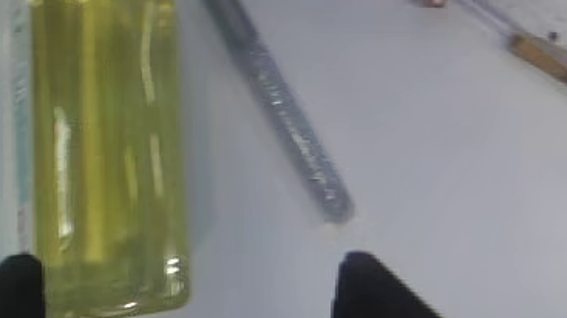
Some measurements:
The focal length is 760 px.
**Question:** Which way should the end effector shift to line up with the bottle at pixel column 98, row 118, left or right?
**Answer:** Looks like left.

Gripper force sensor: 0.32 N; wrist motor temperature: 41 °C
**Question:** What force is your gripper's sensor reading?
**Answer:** My gripper's force sensor is reading 0.32 N.

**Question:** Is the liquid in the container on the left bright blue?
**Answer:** No, the liquid looks yellow.

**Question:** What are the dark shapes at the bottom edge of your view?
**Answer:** Probably your gripper's fingertips

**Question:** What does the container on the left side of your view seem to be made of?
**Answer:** It seems to be made of clear, shiny plastic.

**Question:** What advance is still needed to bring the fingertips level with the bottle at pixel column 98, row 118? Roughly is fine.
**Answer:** Around 154mm forward.

